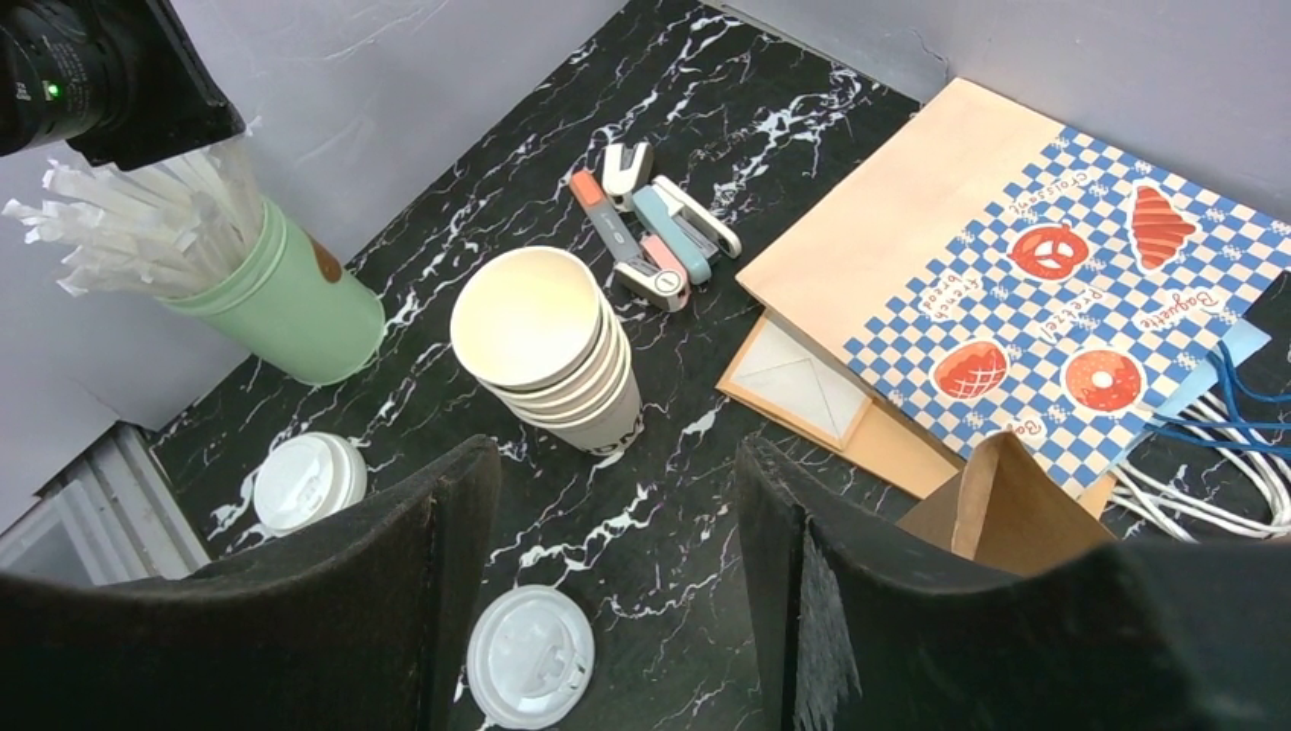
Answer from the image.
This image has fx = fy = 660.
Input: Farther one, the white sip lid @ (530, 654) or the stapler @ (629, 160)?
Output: the stapler
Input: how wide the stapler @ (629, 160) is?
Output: approx. 44 mm
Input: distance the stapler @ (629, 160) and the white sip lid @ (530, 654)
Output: approx. 420 mm
